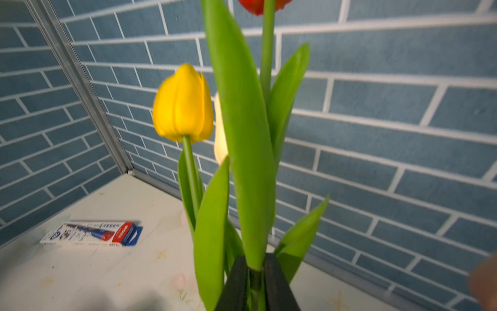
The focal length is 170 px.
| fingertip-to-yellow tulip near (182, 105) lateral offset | left by 0.041 m |
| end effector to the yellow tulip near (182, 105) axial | 0.042 m |
